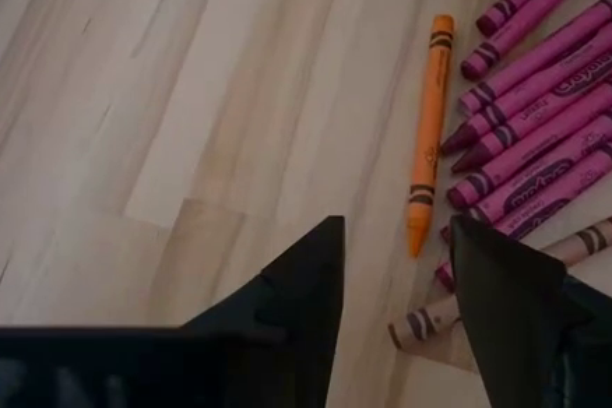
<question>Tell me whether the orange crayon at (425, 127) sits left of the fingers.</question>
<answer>No.</answer>
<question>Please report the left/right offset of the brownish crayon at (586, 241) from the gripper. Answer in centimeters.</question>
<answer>For the brownish crayon at (586, 241): 6.0 cm to the right.</answer>
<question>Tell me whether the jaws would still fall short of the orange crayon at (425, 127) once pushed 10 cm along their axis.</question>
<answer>No.</answer>
